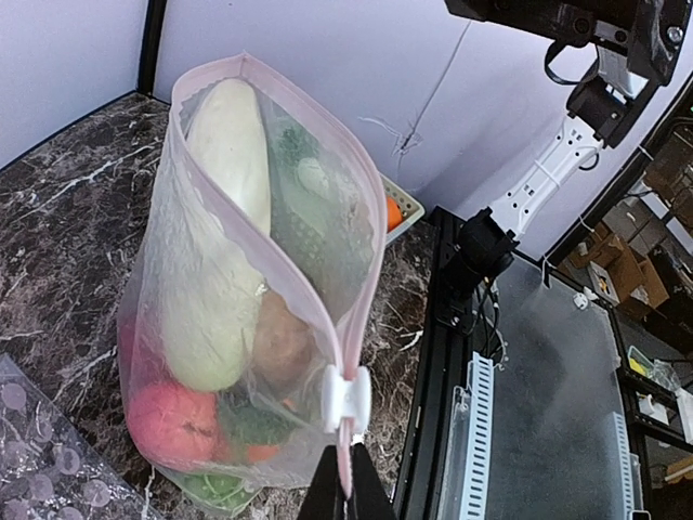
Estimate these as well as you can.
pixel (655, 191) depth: 54 cm
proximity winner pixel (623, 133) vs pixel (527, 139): pixel (623, 133)
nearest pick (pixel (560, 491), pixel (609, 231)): pixel (560, 491)
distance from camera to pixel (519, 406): 48 cm
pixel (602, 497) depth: 41 cm
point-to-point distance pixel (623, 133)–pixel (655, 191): 32 cm
